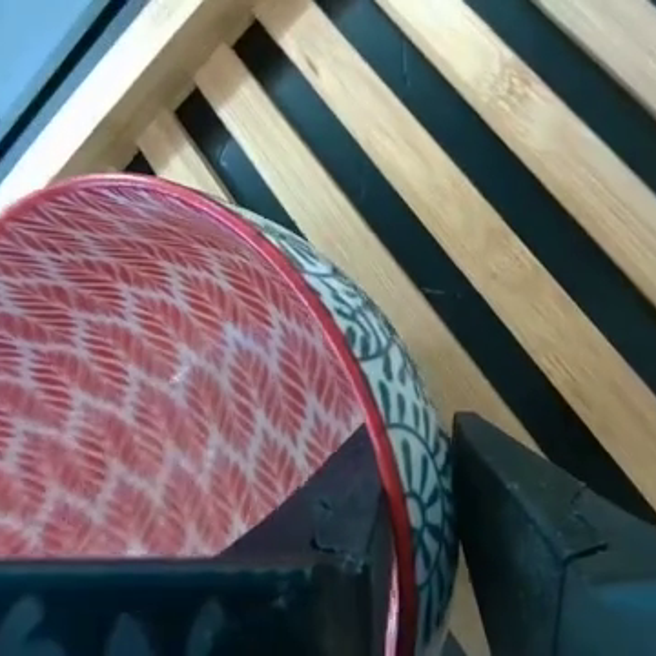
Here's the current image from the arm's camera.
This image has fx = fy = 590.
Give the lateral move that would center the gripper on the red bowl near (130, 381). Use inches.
Left 2.9 inches.

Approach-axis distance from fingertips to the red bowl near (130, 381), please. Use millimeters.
42 millimeters.

